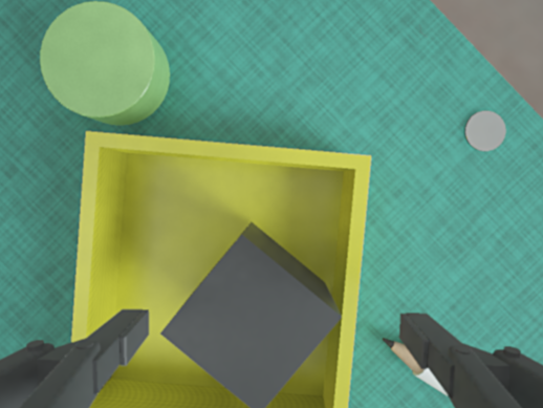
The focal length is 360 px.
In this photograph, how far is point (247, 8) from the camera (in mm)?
214

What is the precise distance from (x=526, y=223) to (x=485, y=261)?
3.4 cm

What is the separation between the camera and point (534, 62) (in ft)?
1.944

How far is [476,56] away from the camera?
0.213 metres

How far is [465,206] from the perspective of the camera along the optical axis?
218 mm

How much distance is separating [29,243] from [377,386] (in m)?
0.231

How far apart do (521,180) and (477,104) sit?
5.4 cm

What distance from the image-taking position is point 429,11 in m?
0.212

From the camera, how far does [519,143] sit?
216mm

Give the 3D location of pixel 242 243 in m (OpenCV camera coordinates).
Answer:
(-0.013, 0.018, 0.161)

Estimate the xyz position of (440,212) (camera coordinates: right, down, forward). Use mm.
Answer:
(103, 5, 219)

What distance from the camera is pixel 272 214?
0.217 meters

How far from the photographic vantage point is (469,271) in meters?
0.220

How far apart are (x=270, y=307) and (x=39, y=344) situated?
8.6 cm
